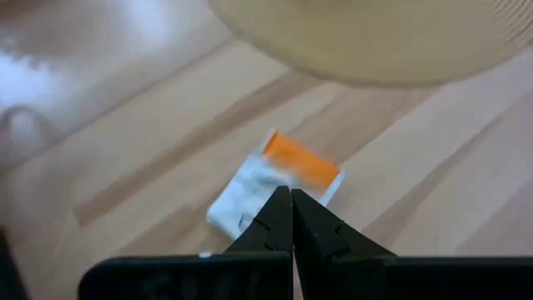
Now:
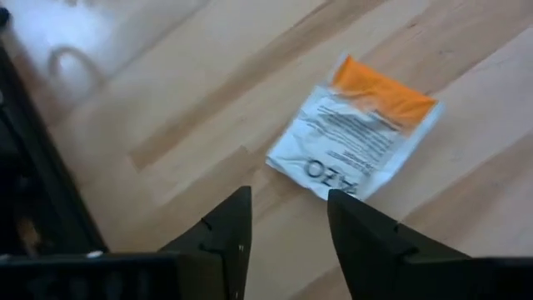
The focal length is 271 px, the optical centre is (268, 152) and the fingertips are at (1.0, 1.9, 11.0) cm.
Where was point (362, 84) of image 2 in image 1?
[286, 154]
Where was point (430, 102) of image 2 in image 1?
[335, 171]
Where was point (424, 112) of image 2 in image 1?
[331, 178]
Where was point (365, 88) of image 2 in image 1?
[288, 158]
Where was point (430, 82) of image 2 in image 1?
[336, 155]
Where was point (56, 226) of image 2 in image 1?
out of view
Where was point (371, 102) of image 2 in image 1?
[293, 169]
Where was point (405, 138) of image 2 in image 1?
[319, 197]
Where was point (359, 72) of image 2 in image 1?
[284, 144]
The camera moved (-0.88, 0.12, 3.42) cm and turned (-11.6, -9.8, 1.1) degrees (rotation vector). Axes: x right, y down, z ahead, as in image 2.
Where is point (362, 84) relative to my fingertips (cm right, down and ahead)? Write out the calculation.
Match in image 1: (286, 154)
Lens distortion: small
Corrected for the turn = (286, 154) rotated by (11.6, 9.8, -1.1) degrees = (334, 97)
Disparity in x = 334 - 362 = -28 px
Pixels from centre = 334 - 268 = 66 px
Depth = (focal length * move right - pixels from centre * move ahead) / disparity = (271 * (-0.88) - 66 * 3.42) / (-28) = (-238.48 - 225.72) / (-28) = -464.2 / (-28) = 16.6 cm
Right of the camera = (x - centre x) * depth / focal length = (362 - 268) * 16.6 / 271 = 5.8 cm
Down from the camera = (y - centre y) * depth / focal length = (84 - 152) * 16.6 / 271 = -4.2 cm
Offset = (right, down, depth) - fingertips = (5.8, -4.2, 16.6) - (1.0, 1.9, 11.0) = (4.8, -6.1, 5.6) cm
Between the fingers? no
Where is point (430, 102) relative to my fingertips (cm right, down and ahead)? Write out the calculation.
Match in image 1: (335, 171)
Lens distortion: small
Corrected for the turn = (335, 171) rotated by (11.6, 9.8, -1.1) degrees = (388, 113)
Disparity in x = 388 - 430 = -42 px
Pixels from centre = 388 - 268 = 120 px
Depth = (focal length * move right - pixels from centre * move ahead) / disparity = (271 * (-0.88) - 120 * 3.42) / (-42) = (-238.48 - 410.4) / (-42) = -648.88 / (-42) = 15.4 cm
Right of the camera = (x - centre x) * depth / focal length = (430 - 268) * 15.4 / 271 = 9.2 cm
Down from the camera = (y - centre y) * depth / focal length = (102 - 152) * 15.4 / 271 = -2.8 cm
Offset = (right, down, depth) - fingertips = (9.2, -2.8, 15.4) - (1.0, 1.9, 11.0) = (8.2, -4.7, 4.4) cm
Between the fingers? no
